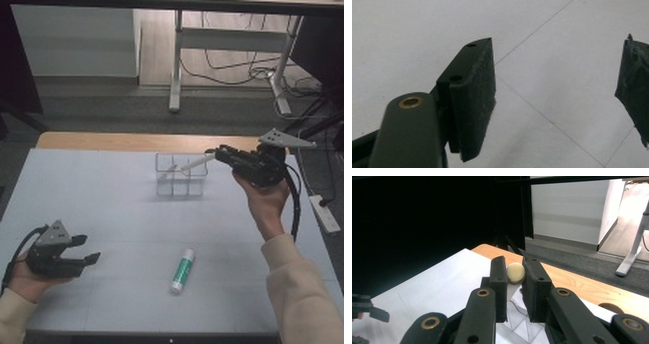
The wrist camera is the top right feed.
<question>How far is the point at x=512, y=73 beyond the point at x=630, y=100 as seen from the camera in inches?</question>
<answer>3</answer>
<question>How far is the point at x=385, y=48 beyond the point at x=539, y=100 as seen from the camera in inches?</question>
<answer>1</answer>
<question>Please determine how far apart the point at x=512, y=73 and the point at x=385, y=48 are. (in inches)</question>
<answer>3</answer>
